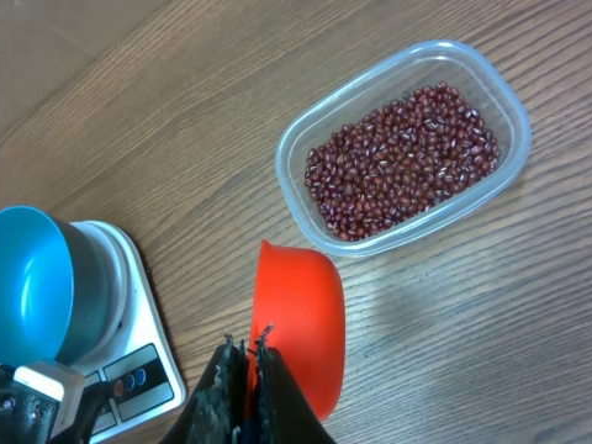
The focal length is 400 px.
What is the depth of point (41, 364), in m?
0.28
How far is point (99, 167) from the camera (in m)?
0.48
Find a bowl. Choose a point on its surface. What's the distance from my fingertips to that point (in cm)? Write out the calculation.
Where the fingertips would meet: at (257, 367), depth ≈ 9.5 cm
Bowl: at (435, 61), depth ≈ 27.8 cm
Ahead = object depth − fingertip depth = 27.8 − 9.5 = 18.3 cm
Right of the fingertips ≈ 12.4 cm
Down from the fingertips ≈ -14.6 cm
Straight-line distance = √(ahead² + right² + down²) = √(18.3² + 12.4² + (-14.6)²) = 26.5 cm
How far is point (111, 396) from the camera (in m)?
0.39
